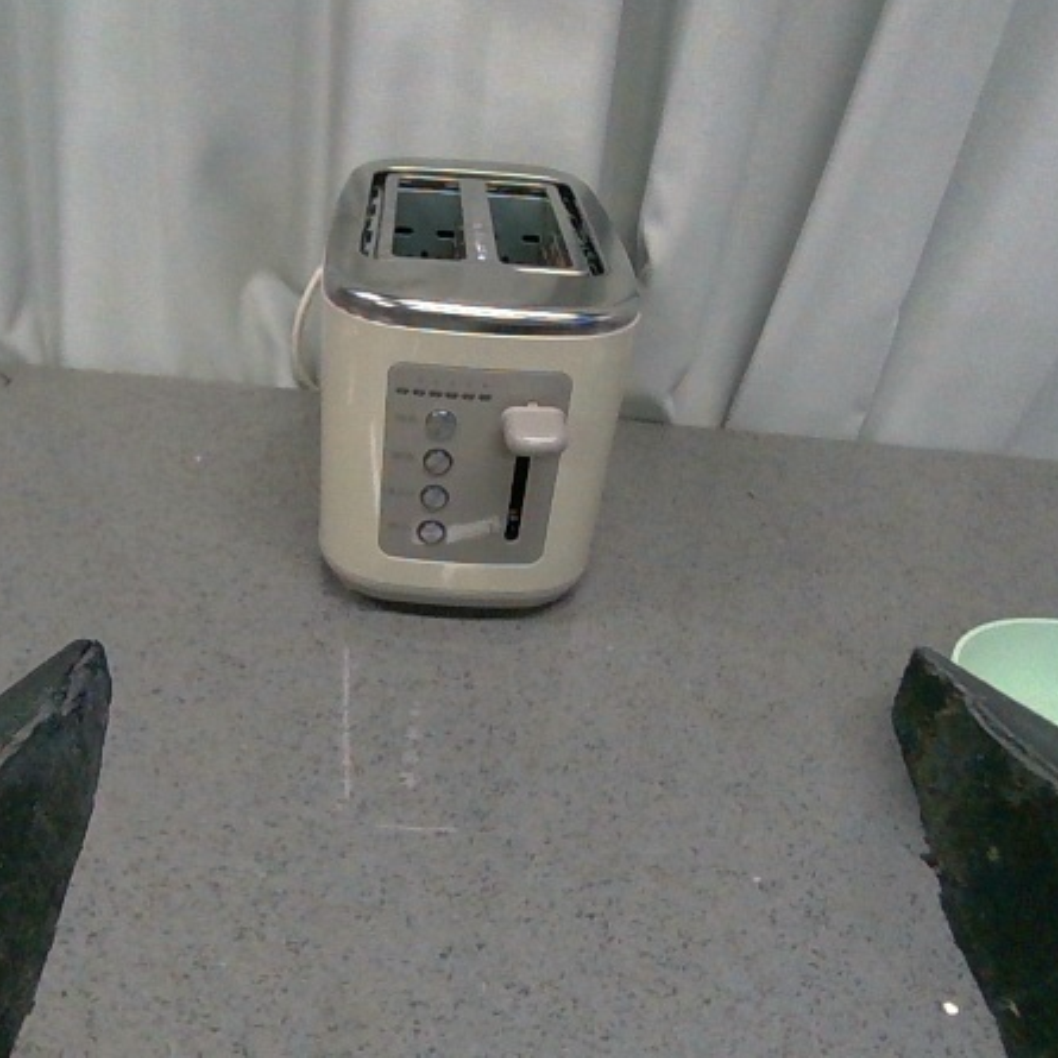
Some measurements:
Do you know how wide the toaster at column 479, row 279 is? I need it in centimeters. Best guess: 14.2 centimeters.
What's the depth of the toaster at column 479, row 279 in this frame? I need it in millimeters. The depth is 430 millimeters.
